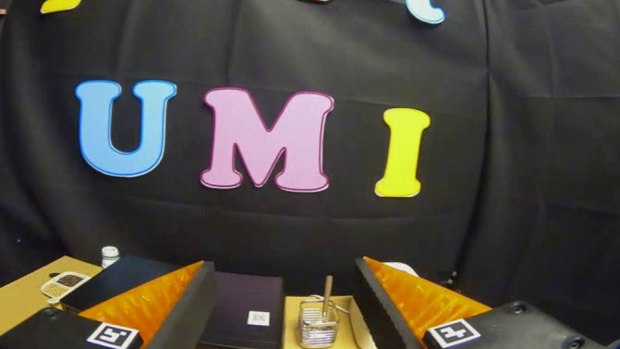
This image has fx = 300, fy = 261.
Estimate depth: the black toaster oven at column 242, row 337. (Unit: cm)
About 34.6cm
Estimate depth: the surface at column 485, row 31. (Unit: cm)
About 90.4cm
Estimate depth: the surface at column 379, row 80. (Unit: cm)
About 84.5cm
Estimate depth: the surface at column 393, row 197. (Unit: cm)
About 91.9cm
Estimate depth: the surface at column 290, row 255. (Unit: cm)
About 89.3cm
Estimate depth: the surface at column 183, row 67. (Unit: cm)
About 74.3cm
